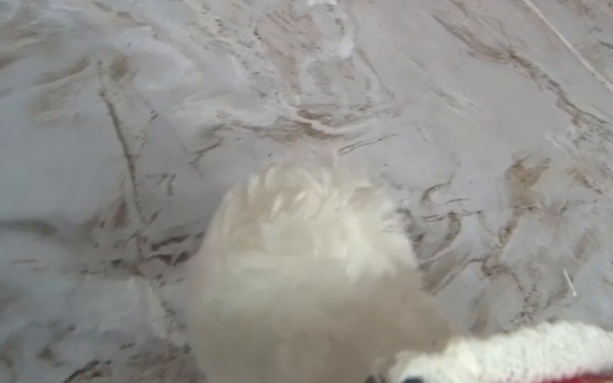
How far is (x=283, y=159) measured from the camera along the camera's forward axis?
0.296 meters

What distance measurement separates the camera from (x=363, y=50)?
36.1 centimetres

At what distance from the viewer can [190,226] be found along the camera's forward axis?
0.862 ft

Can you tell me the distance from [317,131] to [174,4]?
112 millimetres

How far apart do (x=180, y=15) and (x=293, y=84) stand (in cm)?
7.6

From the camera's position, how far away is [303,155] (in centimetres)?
30.3

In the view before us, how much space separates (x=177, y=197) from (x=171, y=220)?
11 millimetres

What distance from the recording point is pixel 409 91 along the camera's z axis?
14.16 inches

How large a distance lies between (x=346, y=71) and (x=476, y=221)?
0.126 meters

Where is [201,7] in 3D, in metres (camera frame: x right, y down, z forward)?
(-0.063, -0.108, 0.327)

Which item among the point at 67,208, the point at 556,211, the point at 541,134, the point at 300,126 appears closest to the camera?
the point at 67,208

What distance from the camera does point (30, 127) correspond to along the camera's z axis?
0.849 feet

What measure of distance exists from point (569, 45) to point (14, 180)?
0.466 metres

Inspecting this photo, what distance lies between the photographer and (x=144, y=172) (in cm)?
26.7

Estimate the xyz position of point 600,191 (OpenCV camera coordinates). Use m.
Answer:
(0.234, 0.001, 0.387)

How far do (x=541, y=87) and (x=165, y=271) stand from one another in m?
0.336

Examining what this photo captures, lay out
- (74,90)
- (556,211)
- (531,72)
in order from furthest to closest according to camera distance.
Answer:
1. (531,72)
2. (556,211)
3. (74,90)

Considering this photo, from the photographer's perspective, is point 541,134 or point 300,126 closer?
point 300,126

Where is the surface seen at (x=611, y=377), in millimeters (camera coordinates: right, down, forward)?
(68, 38, 113)

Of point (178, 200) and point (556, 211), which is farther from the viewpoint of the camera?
point (556, 211)

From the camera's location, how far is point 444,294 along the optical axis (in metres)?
0.294

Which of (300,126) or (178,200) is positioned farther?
(300,126)

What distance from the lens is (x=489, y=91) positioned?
394 millimetres
